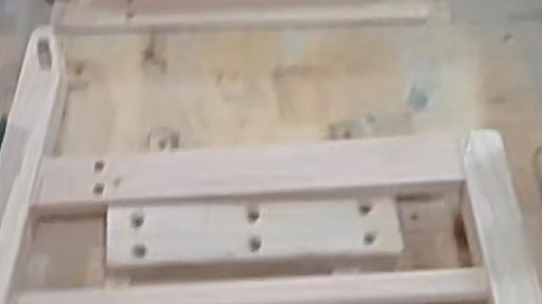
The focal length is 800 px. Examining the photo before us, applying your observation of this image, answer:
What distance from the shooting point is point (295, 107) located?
812 millimetres

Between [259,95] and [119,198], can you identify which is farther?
[259,95]

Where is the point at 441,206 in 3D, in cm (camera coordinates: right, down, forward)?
(15.8, 5.0, 76.2)

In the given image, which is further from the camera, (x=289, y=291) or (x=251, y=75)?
(x=251, y=75)

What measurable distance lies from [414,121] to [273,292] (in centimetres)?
24.0

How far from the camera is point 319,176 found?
0.74 metres

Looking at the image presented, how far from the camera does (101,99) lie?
31.25 inches

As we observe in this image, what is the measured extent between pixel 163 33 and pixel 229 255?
0.28 meters

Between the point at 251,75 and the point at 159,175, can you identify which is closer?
the point at 159,175

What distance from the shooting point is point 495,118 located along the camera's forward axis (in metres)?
0.82

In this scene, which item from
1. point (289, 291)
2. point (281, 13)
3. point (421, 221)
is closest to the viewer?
point (289, 291)

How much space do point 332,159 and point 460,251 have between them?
0.14m

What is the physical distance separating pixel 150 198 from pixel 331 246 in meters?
0.16

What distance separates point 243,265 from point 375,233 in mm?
120

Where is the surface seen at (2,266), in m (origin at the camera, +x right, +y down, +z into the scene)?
(-0.225, 0.096, 0.662)

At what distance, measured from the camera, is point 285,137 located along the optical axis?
0.79m

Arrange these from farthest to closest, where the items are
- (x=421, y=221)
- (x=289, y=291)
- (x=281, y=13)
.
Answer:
(x=281, y=13) → (x=421, y=221) → (x=289, y=291)

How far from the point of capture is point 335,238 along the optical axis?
70.1 cm

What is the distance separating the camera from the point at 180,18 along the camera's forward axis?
0.86 metres

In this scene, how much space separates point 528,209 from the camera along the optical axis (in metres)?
0.78

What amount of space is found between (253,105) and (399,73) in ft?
0.53

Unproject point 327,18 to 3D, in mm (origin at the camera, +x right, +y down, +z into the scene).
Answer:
(60, -144, 871)

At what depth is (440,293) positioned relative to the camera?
69.4 cm
